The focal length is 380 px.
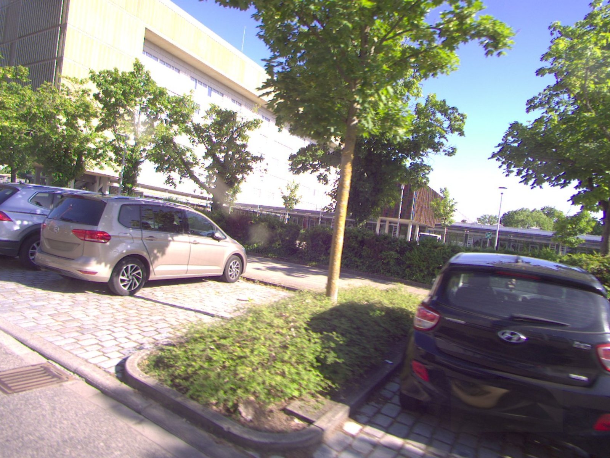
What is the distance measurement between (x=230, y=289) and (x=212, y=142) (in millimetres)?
9444

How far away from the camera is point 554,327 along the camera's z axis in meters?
2.67

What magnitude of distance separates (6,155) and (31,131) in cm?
1617

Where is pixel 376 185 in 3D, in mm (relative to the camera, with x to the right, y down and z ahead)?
(2683, -1579, 14261)

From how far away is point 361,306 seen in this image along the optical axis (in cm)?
503

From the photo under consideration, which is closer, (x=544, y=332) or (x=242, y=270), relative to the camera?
(x=544, y=332)

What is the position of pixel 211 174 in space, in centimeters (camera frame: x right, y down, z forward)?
(-378, -210, 1516)

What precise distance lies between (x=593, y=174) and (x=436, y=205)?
20.1 meters

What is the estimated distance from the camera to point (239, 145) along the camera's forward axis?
15254 millimetres

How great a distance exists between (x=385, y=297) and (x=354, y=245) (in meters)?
6.74

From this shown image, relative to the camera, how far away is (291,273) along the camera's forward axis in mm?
10799

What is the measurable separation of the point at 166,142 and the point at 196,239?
987cm

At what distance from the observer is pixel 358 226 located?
14.6 m

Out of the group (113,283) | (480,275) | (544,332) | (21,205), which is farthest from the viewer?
(21,205)

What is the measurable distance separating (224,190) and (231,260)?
399 inches

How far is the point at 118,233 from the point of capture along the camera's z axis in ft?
20.0

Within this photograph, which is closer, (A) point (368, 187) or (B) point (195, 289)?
(B) point (195, 289)

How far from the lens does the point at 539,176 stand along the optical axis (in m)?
11.7

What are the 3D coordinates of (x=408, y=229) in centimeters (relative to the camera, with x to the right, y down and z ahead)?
(1218, 14, 4456)

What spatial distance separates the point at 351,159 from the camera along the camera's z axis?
492cm

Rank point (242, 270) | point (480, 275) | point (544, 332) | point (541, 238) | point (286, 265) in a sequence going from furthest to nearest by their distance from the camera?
point (541, 238), point (286, 265), point (242, 270), point (480, 275), point (544, 332)

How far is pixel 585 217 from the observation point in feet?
82.3

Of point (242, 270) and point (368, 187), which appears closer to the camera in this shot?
point (242, 270)
